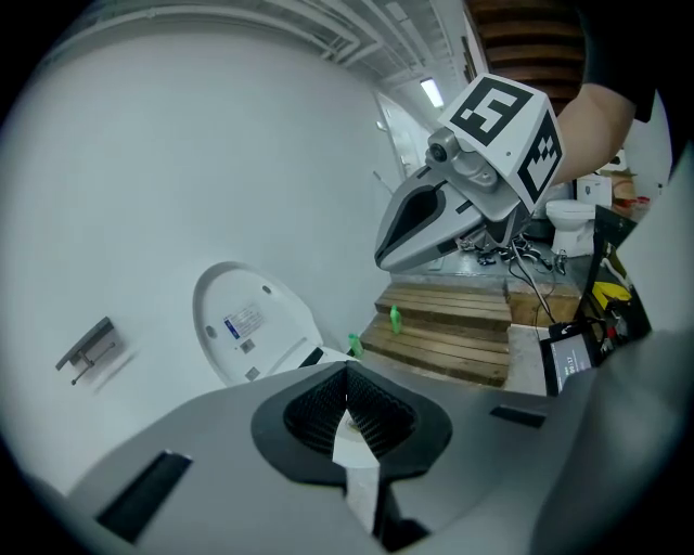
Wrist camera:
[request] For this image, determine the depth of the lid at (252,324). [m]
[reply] 0.573
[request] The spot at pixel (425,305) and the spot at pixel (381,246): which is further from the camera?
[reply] spot at pixel (425,305)
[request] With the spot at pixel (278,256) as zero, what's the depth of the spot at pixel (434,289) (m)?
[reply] 0.531
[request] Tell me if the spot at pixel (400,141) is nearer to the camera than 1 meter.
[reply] Nope
